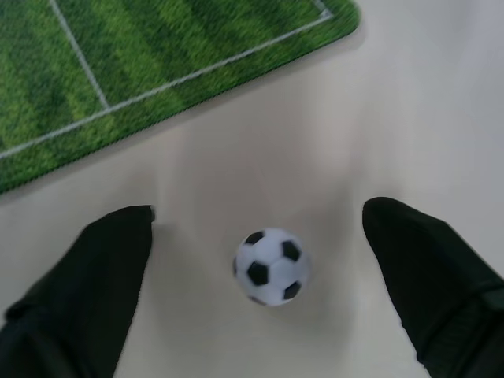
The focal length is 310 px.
Prompt: Tell me how wide the soccer ball is. Report lengths in mm.
Response: around 19 millimetres

